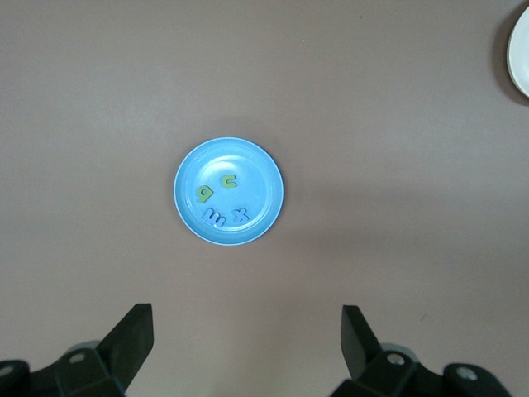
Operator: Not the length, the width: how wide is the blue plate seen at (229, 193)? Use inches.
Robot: approximately 7.9 in
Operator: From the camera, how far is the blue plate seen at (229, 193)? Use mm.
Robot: approximately 606 mm
